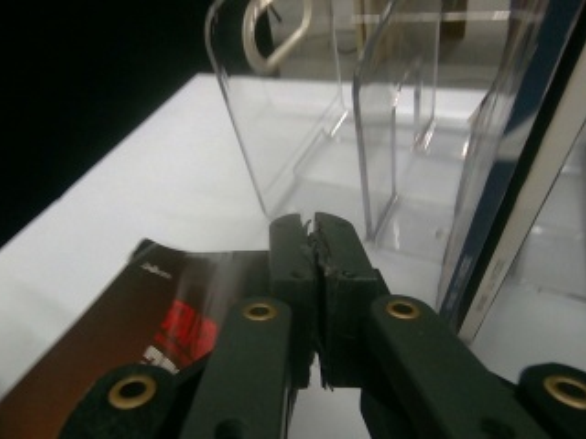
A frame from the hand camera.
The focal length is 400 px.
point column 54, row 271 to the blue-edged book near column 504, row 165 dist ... 12 in
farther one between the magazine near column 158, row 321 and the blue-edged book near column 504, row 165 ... the magazine
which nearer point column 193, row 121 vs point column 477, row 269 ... point column 477, row 269
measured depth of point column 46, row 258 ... 12 in
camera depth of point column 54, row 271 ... 12 in
